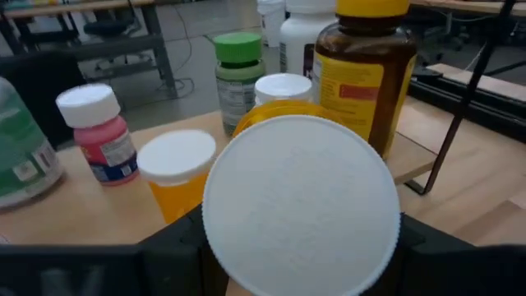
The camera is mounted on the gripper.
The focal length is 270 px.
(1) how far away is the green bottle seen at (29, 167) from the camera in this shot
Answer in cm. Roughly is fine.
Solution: around 20 cm
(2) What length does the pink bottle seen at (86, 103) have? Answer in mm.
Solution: around 83 mm
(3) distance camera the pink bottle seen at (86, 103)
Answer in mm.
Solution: around 186 mm
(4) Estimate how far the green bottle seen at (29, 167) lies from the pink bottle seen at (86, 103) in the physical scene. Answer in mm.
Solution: around 75 mm
